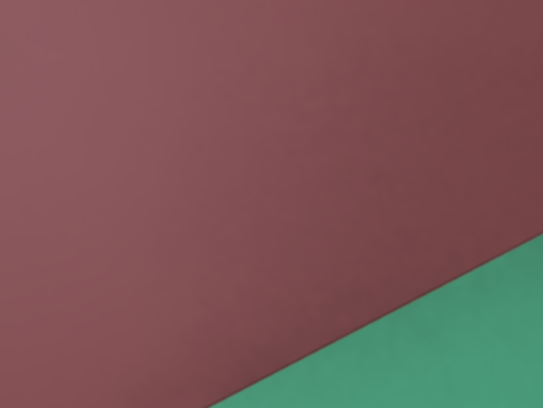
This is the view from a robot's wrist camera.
Depth to the surface at 172,41, please.
A) 11.6 cm
B) 6.7 cm
C) 34.3 cm
D) 19.9 cm
=> D) 19.9 cm
Tell me the distance between the surface at 325,100 and the surface at 392,170.
A) 4.9 cm
B) 3.5 cm
=> B) 3.5 cm
How far does the camera sit from the surface at 325,100?
A) 20.7 cm
B) 40.5 cm
=> A) 20.7 cm
Find the distance between the surface at 347,208 and the camera.
A) 11.4 cm
B) 6.1 cm
C) 21.2 cm
=> C) 21.2 cm
I want to know how far the surface at 83,41 is from the camera.
A) 19.6 cm
B) 10.9 cm
=> A) 19.6 cm
depth of the surface at 88,305
A) 20.6 cm
B) 9.5 cm
=> A) 20.6 cm
